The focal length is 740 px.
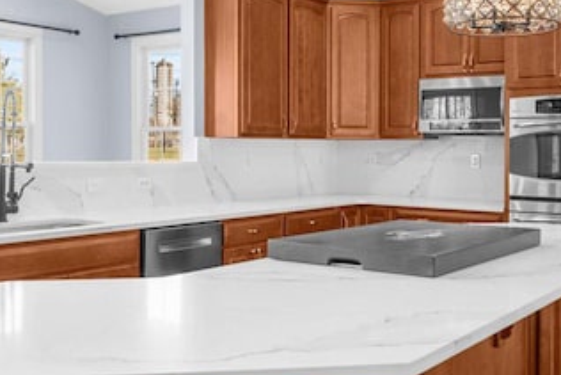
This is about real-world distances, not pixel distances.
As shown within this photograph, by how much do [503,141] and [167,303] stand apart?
154 inches

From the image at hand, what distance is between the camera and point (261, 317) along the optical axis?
5.20 feet

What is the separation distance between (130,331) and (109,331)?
41 mm

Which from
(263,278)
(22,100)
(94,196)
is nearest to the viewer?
(263,278)

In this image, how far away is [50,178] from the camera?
12.8 feet

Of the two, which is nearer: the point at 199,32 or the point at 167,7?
the point at 199,32

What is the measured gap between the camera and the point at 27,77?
7.71m

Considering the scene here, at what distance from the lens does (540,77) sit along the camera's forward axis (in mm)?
4499

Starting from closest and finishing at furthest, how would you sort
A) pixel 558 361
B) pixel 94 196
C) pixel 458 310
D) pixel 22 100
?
pixel 458 310 < pixel 558 361 < pixel 94 196 < pixel 22 100

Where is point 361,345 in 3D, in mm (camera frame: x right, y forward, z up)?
(148, 1362, -287)

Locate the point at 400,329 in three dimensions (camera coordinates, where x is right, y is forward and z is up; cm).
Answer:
(24, 147, -28)

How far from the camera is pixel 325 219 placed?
4824mm

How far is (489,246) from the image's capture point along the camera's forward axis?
226 centimetres

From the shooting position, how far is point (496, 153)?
203 inches

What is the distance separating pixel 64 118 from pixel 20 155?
1.97ft

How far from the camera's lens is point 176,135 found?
8.06m

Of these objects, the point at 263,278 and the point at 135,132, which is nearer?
the point at 263,278

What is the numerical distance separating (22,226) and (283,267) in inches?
74.5

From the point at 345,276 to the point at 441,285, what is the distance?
0.90ft

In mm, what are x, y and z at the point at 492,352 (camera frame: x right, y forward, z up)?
(674, 2350, -521)

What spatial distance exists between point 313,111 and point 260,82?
631 mm

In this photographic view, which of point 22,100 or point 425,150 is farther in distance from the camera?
point 22,100

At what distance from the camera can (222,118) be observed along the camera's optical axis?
4591mm
